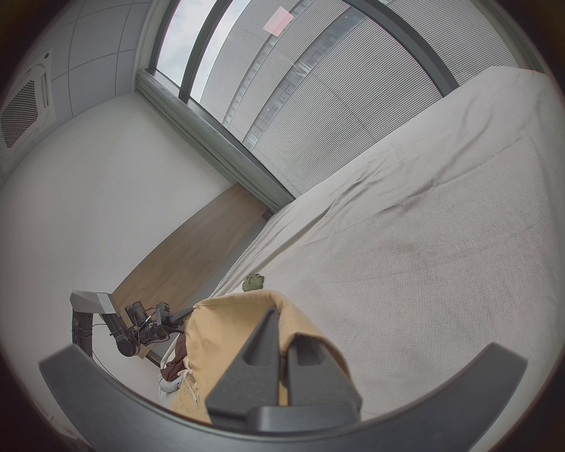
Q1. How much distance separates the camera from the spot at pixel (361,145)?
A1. The range from the camera to the spot at pixel (361,145) is 84.9cm.

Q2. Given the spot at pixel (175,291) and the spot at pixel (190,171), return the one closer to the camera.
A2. Comparing the spot at pixel (175,291) and the spot at pixel (190,171), the smaller distance from the camera belongs to the spot at pixel (175,291).

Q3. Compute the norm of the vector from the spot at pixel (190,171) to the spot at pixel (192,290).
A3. The 3D distance between the spot at pixel (190,171) and the spot at pixel (192,290) comes to 103.0cm.

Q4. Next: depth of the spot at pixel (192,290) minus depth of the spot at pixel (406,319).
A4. Subtracting the depth of the spot at pixel (406,319) from that of the spot at pixel (192,290) gives 73.1cm.

